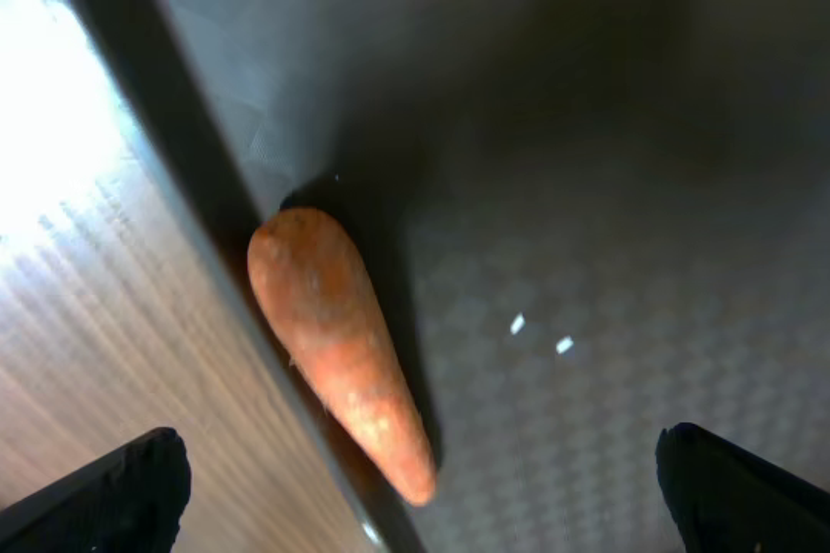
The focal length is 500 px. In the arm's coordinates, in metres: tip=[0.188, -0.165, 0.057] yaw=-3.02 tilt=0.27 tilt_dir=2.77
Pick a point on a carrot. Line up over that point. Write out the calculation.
Carrot: pixel (311, 283)
Where the gripper would land: (375, 315)
Gap right in the picture ≈ -0.015 m
Gap up in the picture ≈ 0.015 m
Picture right, in the arm's axes = (cos(yaw), sin(yaw)) = (cos(-3.02), sin(-3.02)) = (-0.993, -0.121)
Picture up, in the arm's axes = (-sin(yaw), cos(yaw)) = (0.121, -0.993)
Move = gap right × picture right + gap up × picture up = -0.015 × (-0.993, -0.121) + 0.015 × (0.121, -0.993) = (0.017, -0.013) m
New position = tip + move = (0.188, -0.165) + (0.017, -0.013) = (0.205, -0.178) m
Length of the move = √(0.017² + (-0.013)²) = 0.021 m
Lined up before the move (within 0.02 m)? 0.021 ≥ 0.02, so no
